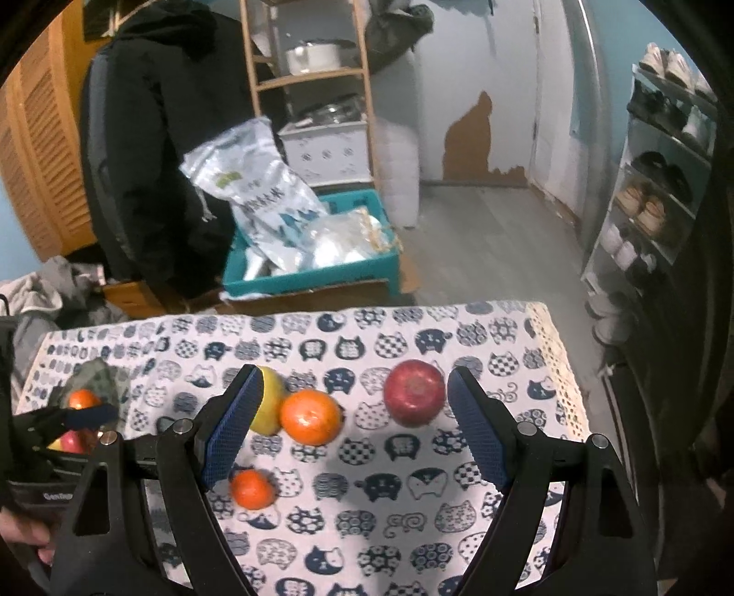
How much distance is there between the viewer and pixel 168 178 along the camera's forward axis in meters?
0.508

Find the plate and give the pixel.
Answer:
(92,376)

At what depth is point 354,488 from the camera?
25.3cm

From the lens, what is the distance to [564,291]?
0.864m

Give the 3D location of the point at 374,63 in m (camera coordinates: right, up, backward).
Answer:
(0.055, 0.653, -0.591)

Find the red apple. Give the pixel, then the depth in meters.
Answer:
(414, 392), 0.267 meters

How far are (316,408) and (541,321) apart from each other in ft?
1.032

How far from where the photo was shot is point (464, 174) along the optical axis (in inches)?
57.74

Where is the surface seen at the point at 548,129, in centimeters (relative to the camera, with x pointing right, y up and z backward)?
(109.1, 94.5, -110.6)

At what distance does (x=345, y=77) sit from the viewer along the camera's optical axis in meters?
0.751

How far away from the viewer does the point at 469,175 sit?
4.825ft

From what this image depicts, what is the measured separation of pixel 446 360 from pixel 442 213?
3.655ft

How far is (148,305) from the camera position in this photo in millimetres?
865

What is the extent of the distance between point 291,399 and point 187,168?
487 mm

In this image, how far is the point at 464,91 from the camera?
3.644 feet

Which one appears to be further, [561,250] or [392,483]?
[561,250]

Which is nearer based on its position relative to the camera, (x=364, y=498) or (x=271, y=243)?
(x=364, y=498)

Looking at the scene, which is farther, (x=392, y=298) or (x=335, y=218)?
(x=392, y=298)

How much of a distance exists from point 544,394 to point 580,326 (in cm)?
73.3

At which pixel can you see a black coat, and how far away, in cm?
(152, 138), 43.2 cm

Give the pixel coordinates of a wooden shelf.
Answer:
(312,78)
